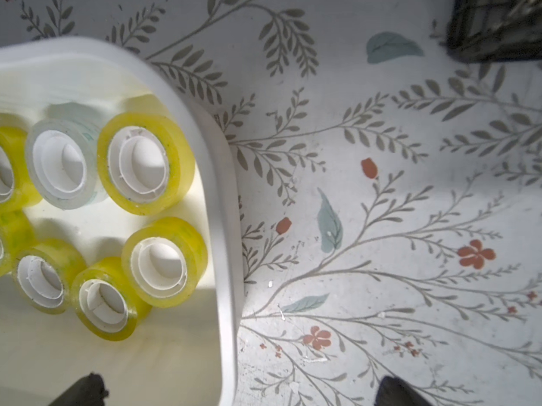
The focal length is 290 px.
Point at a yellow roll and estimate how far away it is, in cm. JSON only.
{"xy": [110, 308], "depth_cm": 20.2}
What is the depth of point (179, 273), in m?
0.17
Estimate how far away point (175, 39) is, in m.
0.14
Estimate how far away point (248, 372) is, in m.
0.20
